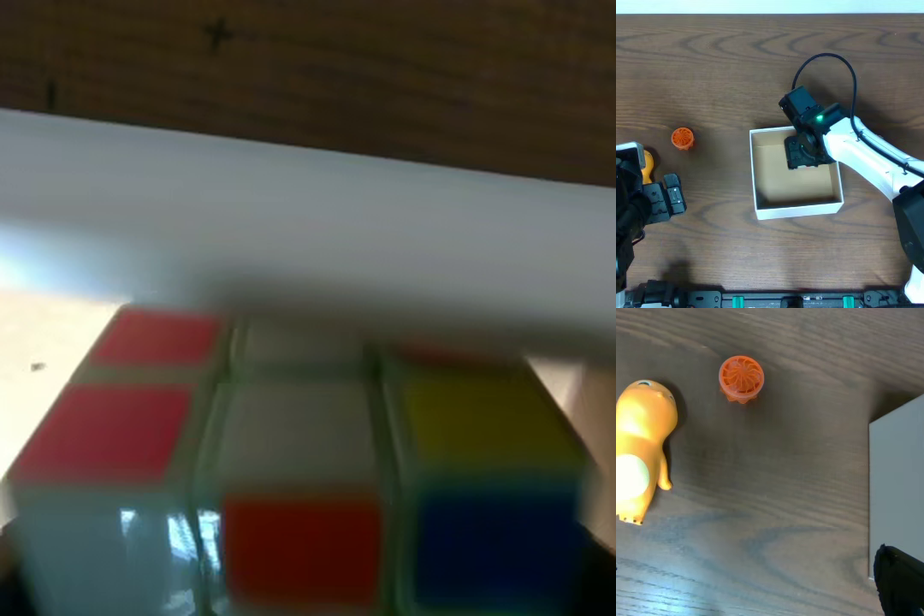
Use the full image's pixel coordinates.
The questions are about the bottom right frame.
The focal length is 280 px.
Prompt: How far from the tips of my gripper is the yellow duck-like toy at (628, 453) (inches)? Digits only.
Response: 7.3

